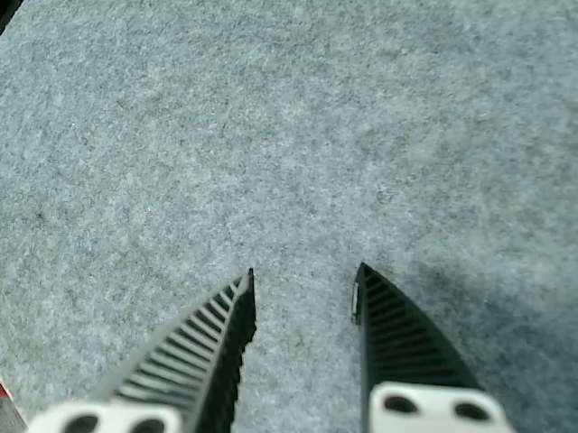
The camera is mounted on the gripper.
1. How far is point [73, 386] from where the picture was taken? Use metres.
Around 0.196 m
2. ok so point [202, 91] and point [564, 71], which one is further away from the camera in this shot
Point [202, 91]
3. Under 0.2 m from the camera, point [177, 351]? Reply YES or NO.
YES
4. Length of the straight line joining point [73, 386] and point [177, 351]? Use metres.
Around 0.140 m
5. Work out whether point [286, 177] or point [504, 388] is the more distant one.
Point [286, 177]
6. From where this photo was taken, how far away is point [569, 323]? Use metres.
Around 0.130 m
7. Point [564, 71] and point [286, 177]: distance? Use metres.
Around 0.115 m
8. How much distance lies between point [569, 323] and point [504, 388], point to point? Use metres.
Around 0.029 m
